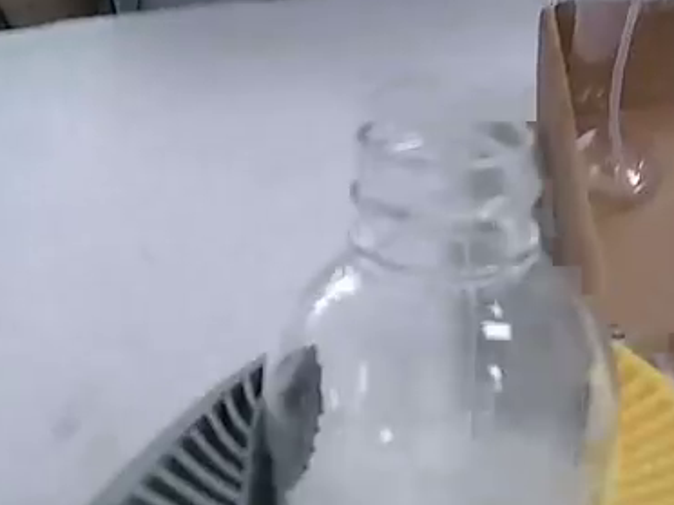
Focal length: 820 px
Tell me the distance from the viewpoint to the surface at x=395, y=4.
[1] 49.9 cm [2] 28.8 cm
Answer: [1] 49.9 cm
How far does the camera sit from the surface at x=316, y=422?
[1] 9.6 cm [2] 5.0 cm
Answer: [1] 9.6 cm
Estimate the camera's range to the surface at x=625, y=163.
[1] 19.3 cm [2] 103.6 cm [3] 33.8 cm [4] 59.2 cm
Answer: [3] 33.8 cm
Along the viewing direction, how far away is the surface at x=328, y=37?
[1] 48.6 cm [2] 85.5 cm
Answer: [1] 48.6 cm
